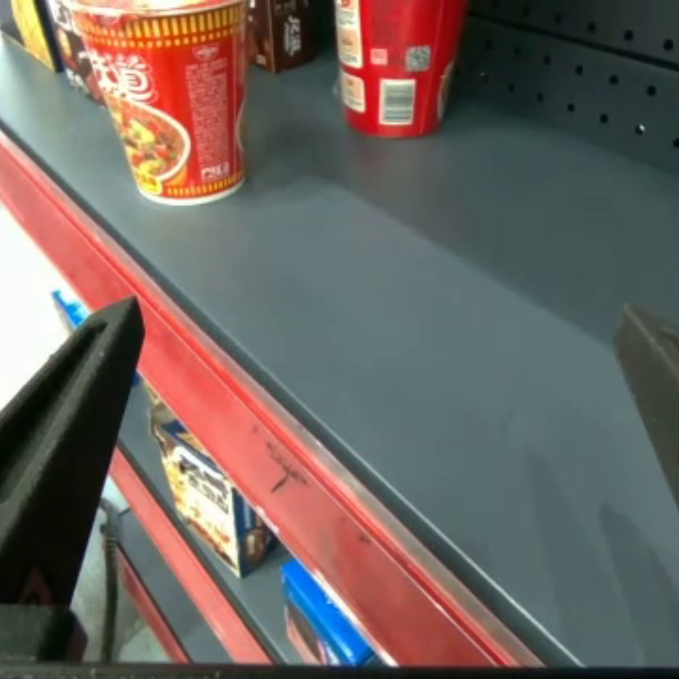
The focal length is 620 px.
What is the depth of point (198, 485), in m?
0.569
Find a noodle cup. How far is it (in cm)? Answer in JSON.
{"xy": [163, 44], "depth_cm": 31.3}
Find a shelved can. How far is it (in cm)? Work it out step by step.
Position in the image: (398, 34)
Edges: (342, 68), (453, 68)
Size in pixels = 453 - 342 = 111 px
Actual size ~ 7.6 cm
Distance from the camera = focal length * actual size / size in pixels = 620 * 7.6 / 111 = 42.5 cm
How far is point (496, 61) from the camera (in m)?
0.441
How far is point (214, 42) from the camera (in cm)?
33.0
